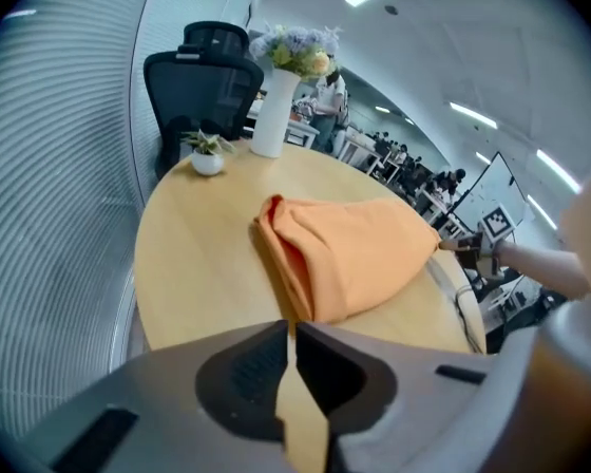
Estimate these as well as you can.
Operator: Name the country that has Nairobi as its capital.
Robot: Nairobi is the capital of Kenya.
Operator: The white flower vase at (271, 119): more than 60 centimeters from the lens or not?
Robot: No
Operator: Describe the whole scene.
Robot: A folded orange cloth lies on a light wooden table, with a tall vase of flowers and a little potted plant towards the back. A black mesh office chair stands behind the table, and a gripper's jaws show at the bottom. Beyond is a large, bright office with people, desks and a whiteboard.
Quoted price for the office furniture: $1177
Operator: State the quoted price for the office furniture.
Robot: The quoted price for the office furniture is $1177.
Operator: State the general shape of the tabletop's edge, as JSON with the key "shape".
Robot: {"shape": "rounded"}
Operator: Distance to the small potted plant at (206, 158) exceeds distance to pixel (336, 353) by how much (cm)?
Robot: 18.1 centimeters
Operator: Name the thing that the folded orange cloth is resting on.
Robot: A wooden table
Operator: Now find how far the small potted plant at (206, 158) is from the white flower vase at (271, 119). Measure in cm.
Robot: 24.0 centimeters
